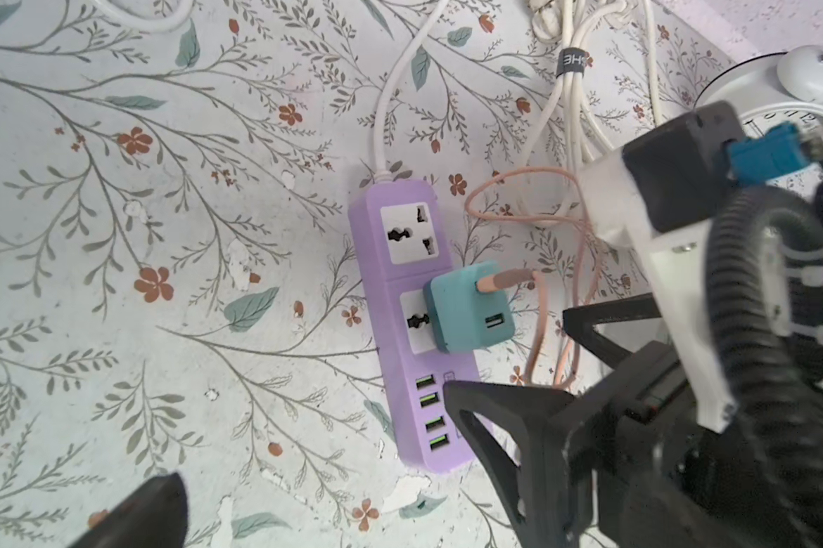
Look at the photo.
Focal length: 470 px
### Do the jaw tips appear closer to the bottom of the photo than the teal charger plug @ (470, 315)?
Yes

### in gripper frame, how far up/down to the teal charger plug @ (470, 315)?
0.060 m down

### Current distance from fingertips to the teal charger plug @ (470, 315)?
0.156 m

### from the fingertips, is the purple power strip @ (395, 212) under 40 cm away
Yes

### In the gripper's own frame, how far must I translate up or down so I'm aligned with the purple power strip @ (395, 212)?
0.032 m down

